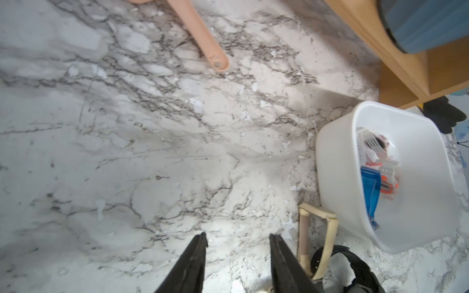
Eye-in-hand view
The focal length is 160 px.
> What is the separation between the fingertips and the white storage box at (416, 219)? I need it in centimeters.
That's about 33.7 cm.
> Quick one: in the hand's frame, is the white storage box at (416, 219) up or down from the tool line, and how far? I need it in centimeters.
It's 12.4 cm down in the gripper's frame.
